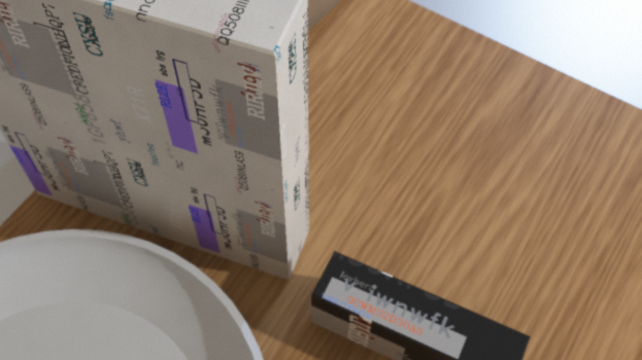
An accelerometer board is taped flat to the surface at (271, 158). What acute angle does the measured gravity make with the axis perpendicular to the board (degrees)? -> 90°
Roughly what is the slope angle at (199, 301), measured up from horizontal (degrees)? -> 38°
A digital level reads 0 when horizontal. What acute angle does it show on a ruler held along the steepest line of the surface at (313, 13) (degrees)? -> 90°
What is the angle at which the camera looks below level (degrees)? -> 60°
